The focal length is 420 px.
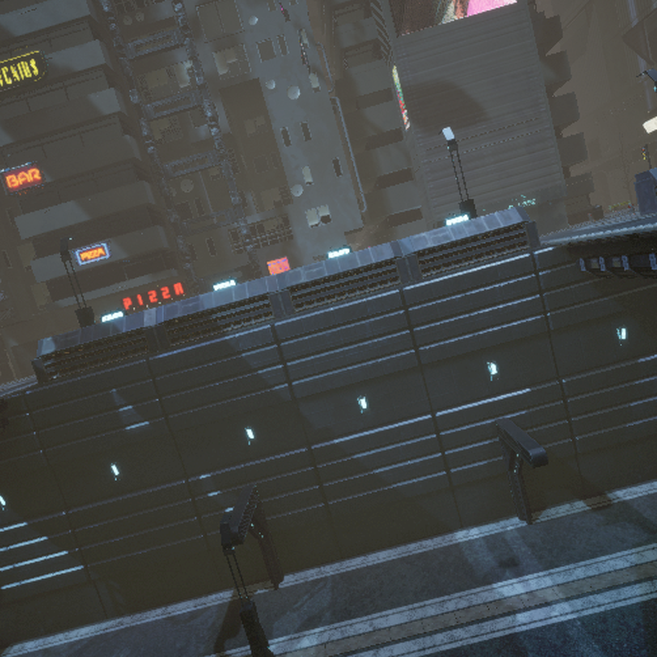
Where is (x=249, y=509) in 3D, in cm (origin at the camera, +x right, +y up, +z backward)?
(-340, -781, -1822)

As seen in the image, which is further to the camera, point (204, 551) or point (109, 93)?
point (109, 93)

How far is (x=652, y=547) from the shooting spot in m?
16.1

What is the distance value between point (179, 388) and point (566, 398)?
58.5ft

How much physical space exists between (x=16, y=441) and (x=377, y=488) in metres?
17.0

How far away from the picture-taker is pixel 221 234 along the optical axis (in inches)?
1215

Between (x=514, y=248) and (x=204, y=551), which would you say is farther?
(x=204, y=551)

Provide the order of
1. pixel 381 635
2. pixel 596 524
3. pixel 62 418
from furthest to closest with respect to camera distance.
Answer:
pixel 62 418 → pixel 596 524 → pixel 381 635

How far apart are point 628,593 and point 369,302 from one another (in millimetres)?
14068

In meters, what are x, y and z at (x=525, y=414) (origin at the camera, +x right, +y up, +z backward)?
(9.08, -3.95, -19.25)

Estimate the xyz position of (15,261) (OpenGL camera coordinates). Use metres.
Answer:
(-23.19, 4.99, -31.23)

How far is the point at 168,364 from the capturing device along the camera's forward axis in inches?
756

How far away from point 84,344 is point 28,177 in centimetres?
1570

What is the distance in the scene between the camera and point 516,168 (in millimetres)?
28524

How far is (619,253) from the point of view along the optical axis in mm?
16247

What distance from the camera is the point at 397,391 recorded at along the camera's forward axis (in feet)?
63.7

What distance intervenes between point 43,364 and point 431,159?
25864 mm

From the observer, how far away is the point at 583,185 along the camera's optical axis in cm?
3147

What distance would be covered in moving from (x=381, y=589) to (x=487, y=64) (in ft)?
104

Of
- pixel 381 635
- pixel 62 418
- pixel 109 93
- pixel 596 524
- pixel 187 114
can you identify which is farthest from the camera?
pixel 187 114

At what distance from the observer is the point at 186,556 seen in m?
20.6

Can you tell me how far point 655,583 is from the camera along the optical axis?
48.1 feet

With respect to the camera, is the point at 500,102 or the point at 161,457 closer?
the point at 161,457
